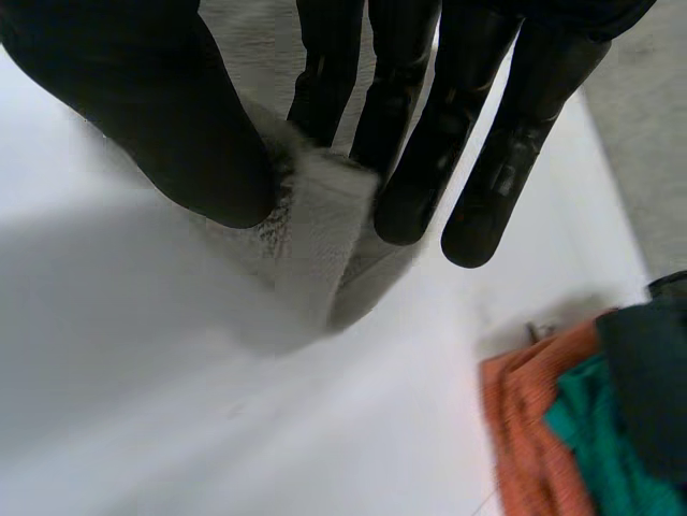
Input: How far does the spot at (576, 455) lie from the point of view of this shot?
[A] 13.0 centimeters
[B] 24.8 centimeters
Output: [B]
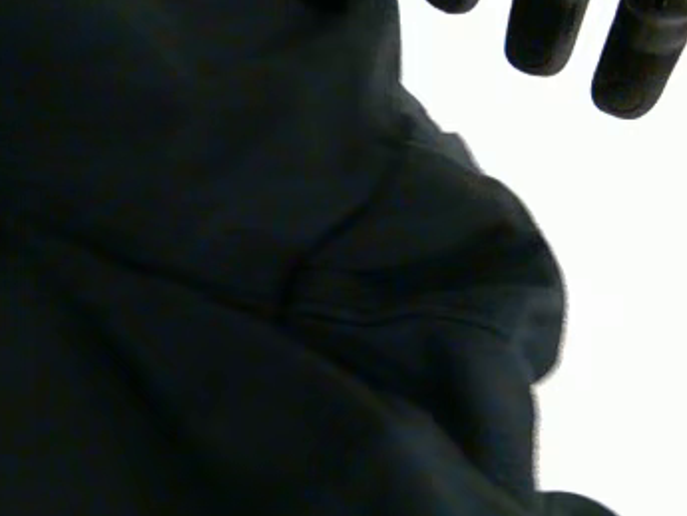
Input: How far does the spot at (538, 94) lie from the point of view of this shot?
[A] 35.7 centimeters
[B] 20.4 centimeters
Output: [A]
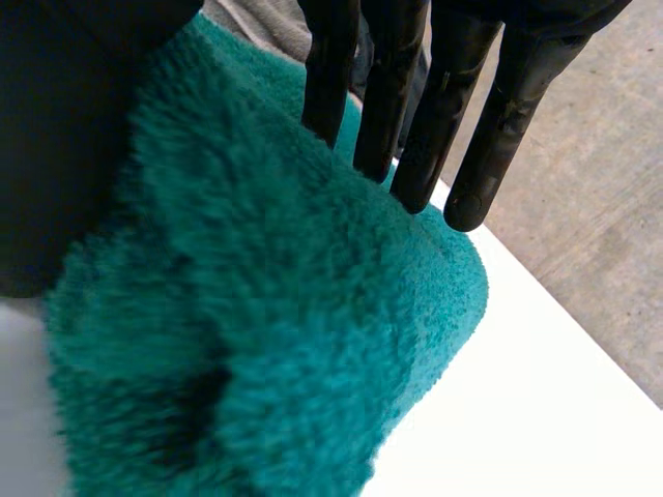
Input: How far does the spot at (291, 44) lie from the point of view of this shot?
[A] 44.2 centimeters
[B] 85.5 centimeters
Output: [A]
